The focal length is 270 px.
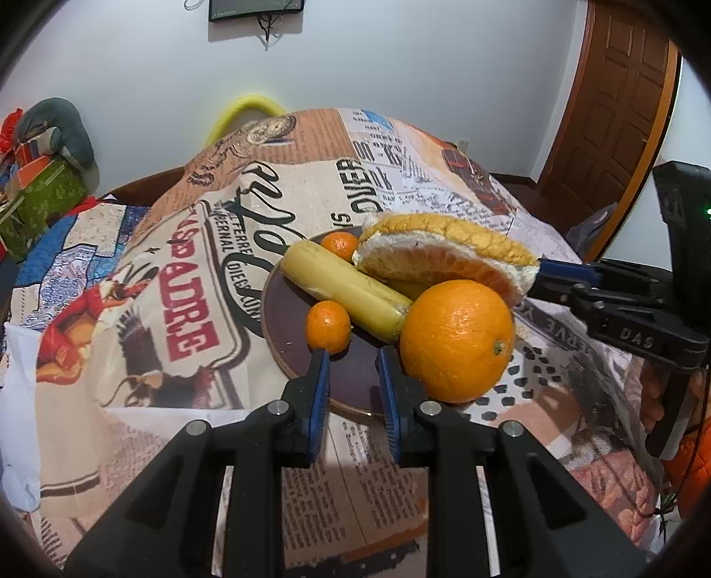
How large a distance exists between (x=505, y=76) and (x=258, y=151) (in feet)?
5.663

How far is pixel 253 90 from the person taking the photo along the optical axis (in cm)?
93.5

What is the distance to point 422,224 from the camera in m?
0.145

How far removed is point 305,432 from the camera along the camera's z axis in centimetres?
7.0

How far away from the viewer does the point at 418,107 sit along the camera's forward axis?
48.69 inches

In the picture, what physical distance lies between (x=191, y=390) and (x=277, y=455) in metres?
0.112

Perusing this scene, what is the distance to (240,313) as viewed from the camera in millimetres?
190

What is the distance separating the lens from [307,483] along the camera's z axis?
0.119 m

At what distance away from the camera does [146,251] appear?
0.266m

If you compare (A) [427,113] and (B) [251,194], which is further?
(A) [427,113]

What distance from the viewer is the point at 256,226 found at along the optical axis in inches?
10.79

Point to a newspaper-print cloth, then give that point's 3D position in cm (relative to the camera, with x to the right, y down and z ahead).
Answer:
(310, 195), at (-5.6, -11.2, 32.0)

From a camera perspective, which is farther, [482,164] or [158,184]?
[482,164]

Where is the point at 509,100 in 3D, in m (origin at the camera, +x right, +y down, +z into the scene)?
(1.002, -1.229, 1.274)

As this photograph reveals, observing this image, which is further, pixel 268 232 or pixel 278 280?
pixel 268 232

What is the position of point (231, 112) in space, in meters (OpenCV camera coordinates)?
(-0.560, -0.785, 0.949)

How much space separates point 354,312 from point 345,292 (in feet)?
0.048

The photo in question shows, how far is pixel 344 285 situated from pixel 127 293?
205 mm
